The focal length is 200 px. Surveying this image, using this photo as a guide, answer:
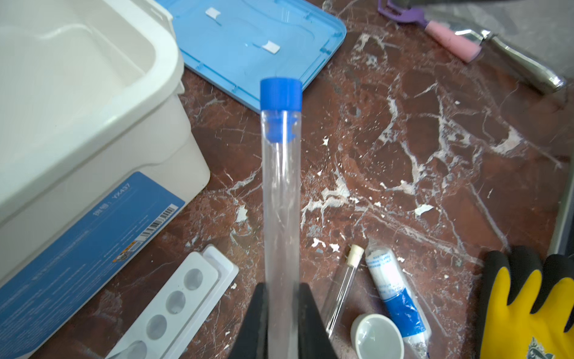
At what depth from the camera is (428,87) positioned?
358mm

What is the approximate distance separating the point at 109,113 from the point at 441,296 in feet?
1.135

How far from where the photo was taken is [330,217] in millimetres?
268

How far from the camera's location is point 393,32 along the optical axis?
405mm

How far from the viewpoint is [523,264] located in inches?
9.40

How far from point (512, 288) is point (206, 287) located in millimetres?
331

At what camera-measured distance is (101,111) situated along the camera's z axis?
0.105 metres

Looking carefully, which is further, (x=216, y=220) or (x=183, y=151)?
(x=216, y=220)

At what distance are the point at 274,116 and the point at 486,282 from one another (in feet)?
1.045

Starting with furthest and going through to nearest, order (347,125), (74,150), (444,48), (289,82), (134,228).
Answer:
(444,48) > (347,125) > (134,228) > (74,150) > (289,82)

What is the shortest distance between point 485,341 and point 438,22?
0.496m

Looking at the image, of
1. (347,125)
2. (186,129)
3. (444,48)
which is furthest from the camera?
(444,48)

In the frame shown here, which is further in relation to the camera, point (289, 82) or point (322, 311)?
point (322, 311)

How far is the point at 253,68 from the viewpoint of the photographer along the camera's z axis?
344mm

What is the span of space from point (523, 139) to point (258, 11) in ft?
1.652

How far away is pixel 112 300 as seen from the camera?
0.733 feet

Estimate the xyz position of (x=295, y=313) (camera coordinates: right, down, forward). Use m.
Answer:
(0.003, 0.053, 0.086)

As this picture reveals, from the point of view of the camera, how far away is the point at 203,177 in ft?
0.817

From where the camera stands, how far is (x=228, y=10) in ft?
1.291

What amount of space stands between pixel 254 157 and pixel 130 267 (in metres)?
0.193

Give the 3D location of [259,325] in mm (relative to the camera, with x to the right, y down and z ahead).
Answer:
(-9, 46, 68)

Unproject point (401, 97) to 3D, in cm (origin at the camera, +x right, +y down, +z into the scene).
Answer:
(19.3, -13.0, 34.7)
